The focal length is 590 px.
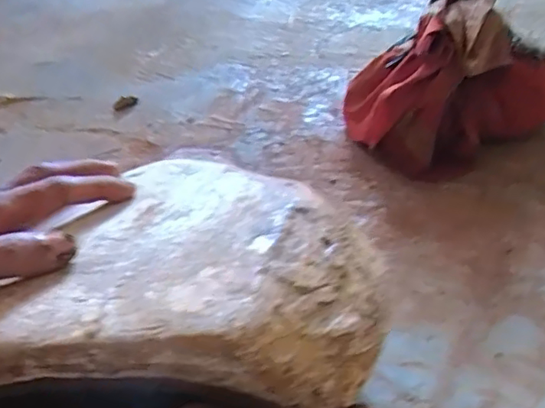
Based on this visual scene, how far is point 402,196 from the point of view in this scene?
20.71 inches

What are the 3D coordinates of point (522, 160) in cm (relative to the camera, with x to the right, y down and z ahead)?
(22.8, -4.0, 53.5)

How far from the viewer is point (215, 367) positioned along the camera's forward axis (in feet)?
0.839

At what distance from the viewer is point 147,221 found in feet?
1.119

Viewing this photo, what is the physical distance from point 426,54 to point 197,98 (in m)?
0.304

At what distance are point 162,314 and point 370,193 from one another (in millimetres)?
315

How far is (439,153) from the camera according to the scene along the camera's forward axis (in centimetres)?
53.7

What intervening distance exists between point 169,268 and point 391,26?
0.627 m

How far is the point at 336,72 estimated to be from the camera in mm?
728

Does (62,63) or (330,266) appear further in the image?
(62,63)

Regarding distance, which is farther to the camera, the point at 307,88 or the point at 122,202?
the point at 307,88

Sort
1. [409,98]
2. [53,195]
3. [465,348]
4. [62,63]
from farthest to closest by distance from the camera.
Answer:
[62,63] > [409,98] > [465,348] > [53,195]

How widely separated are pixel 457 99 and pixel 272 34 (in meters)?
0.397

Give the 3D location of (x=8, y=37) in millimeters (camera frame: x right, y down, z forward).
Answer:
(-440, -279, 1009)

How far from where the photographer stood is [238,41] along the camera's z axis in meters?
0.860

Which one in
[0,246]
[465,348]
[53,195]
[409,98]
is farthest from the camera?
[409,98]

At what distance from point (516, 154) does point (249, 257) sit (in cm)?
35.1

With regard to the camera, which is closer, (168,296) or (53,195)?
(168,296)

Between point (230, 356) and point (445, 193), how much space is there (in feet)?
1.061

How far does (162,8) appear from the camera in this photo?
3.213 feet

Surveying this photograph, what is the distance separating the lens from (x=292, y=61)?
774mm

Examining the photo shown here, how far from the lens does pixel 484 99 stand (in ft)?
1.731

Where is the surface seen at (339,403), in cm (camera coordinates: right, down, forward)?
(3.1, 9.2, 27.1)
